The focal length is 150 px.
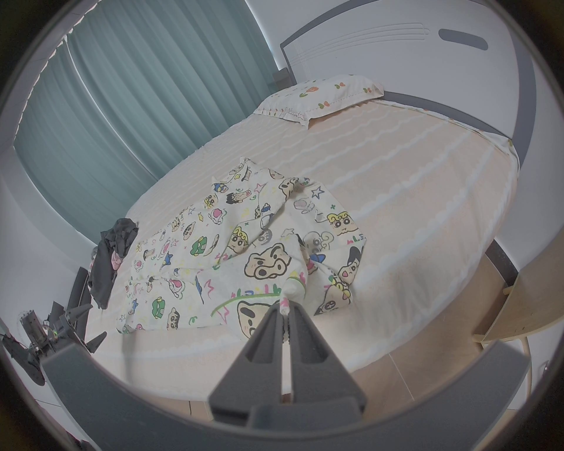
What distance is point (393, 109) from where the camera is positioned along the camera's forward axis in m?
0.361

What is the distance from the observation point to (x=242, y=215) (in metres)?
0.295

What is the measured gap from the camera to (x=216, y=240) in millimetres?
272

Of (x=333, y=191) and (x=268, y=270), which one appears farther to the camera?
(x=333, y=191)

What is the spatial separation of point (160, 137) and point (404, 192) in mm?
1814

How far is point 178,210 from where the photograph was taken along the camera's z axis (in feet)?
1.511

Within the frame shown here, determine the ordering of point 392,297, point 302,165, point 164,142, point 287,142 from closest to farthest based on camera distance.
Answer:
1. point 392,297
2. point 302,165
3. point 287,142
4. point 164,142

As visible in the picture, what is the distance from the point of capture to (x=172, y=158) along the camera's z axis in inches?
50.02

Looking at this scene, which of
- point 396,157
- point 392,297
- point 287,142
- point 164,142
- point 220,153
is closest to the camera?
point 392,297

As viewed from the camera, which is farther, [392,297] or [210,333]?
[210,333]

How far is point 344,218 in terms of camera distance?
20.2cm

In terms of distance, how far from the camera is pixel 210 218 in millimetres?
324

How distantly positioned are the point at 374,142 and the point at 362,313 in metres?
0.348

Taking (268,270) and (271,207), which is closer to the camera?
(268,270)

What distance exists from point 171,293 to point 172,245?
0.154 m

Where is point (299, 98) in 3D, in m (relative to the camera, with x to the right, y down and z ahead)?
(0.066, -0.470, 0.458)

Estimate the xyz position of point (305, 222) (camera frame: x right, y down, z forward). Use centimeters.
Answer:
(3.4, -0.5, 22.1)

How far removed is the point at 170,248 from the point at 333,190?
0.401m

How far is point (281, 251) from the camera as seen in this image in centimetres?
14.7

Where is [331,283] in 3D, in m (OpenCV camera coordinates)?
(0.044, 0.051, 0.127)

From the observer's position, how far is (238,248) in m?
0.240

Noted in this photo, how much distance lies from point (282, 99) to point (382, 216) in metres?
0.743

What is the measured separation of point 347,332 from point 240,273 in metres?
0.127
